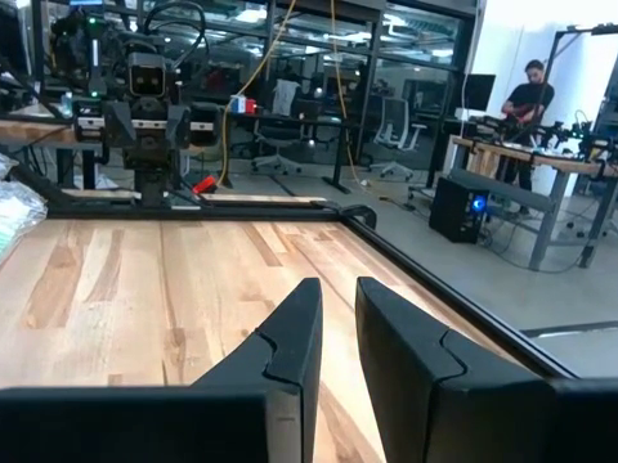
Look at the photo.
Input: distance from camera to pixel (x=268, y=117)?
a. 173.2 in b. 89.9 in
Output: a
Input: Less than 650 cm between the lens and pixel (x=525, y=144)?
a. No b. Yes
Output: b
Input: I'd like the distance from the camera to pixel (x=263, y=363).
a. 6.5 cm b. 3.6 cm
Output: a
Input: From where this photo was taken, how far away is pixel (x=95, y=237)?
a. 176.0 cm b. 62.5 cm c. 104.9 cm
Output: b
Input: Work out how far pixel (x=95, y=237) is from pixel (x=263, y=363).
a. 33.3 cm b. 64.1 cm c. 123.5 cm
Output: b
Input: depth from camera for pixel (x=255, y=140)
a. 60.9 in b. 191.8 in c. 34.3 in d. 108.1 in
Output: b
